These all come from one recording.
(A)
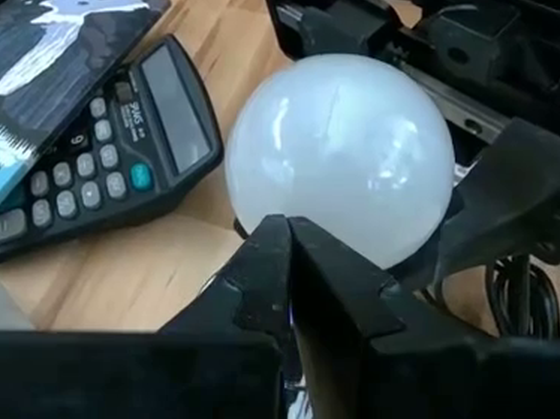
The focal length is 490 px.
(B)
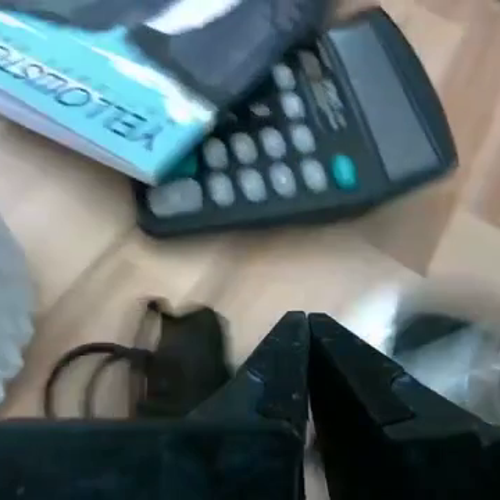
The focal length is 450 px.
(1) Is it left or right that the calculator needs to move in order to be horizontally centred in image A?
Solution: right
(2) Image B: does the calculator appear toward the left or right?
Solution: right
